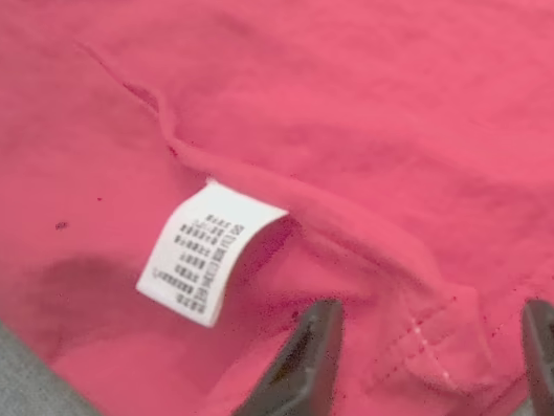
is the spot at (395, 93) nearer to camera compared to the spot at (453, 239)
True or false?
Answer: false
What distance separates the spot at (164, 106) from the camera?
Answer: roughly 17.5 centimetres
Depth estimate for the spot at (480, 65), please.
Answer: roughly 15.6 centimetres
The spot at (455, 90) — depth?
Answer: roughly 15.4 centimetres
